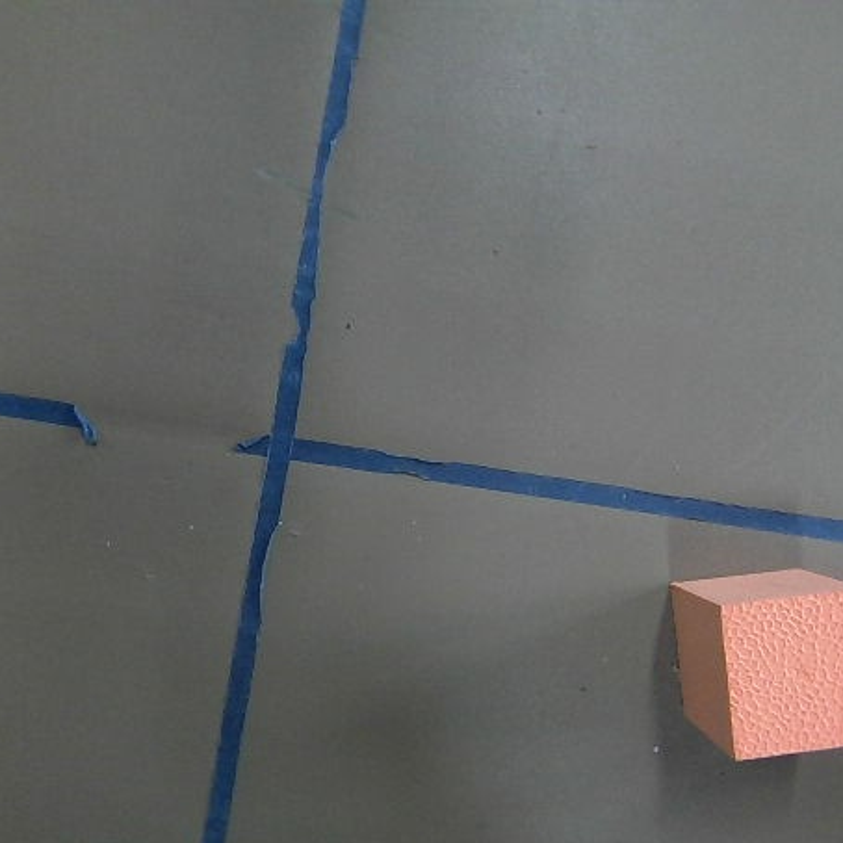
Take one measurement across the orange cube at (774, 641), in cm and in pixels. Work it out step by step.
Physical span ≈ 7.6 cm
Opposite edges: (766, 572), (787, 753)
Apparent span = √((787 − 766)² + (753 − 572)²) = 182 px
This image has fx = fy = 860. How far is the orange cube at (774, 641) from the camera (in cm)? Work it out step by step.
Distance = focal length × physical span / apparent span = 860 × 7.6 / 182 = 35.9 cm
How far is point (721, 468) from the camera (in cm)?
39.0
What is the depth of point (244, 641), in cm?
37.3
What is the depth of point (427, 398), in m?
0.381
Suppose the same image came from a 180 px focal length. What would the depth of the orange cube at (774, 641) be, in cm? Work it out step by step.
Distance = focal length × physical span / apparent span = 180 × 7.6 / 182 = 7.5 cm
